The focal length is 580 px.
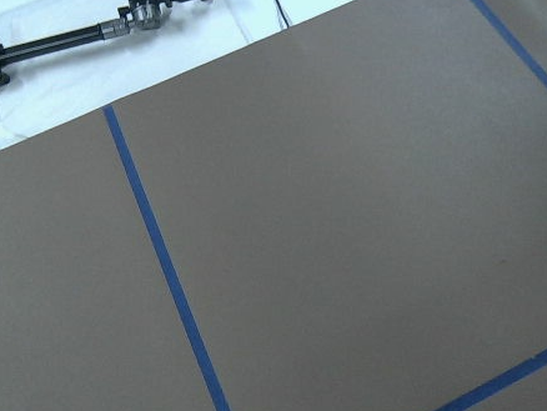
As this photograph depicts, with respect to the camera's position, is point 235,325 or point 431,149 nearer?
point 235,325

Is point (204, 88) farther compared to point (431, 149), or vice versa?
point (204, 88)

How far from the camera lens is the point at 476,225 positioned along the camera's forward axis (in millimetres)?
503

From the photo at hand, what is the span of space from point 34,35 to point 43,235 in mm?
378

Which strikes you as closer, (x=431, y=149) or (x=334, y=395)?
(x=334, y=395)

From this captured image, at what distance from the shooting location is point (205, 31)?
77.1 centimetres

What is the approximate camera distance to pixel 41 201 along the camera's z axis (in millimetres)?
561

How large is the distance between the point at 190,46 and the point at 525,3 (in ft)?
1.341

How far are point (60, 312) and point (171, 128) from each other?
0.662 feet

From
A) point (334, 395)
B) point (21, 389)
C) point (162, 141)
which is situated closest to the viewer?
point (334, 395)

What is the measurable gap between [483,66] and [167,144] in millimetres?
325

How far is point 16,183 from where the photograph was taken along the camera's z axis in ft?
1.881

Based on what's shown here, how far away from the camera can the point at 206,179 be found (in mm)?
553

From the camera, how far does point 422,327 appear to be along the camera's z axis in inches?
18.52

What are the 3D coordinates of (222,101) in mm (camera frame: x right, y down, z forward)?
(-51, -105, 590)

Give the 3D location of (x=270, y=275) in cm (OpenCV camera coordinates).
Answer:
(-0.3, 6.0, 50.5)

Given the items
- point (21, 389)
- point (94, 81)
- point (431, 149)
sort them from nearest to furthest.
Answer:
point (21, 389) → point (431, 149) → point (94, 81)

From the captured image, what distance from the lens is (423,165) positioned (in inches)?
21.02

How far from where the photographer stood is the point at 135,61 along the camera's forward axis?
76.2cm

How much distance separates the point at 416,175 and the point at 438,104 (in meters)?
0.083

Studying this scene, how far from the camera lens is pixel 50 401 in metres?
0.478

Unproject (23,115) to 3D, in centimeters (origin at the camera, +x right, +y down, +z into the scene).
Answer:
(-31.6, -11.4, 74.2)

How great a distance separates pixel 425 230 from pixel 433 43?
8.35 inches
